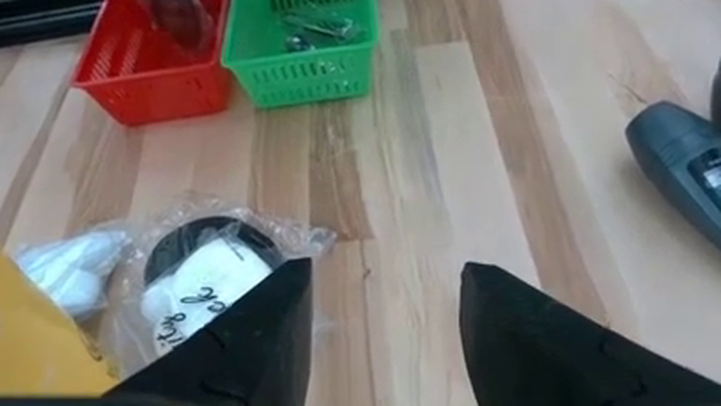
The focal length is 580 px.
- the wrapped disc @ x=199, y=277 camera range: 0.319 meters
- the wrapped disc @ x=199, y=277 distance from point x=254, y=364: 0.266 meters
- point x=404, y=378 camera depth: 0.306 meters
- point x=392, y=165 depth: 0.398 meters
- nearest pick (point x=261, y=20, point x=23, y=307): point x=23, y=307
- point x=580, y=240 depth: 0.344 meters
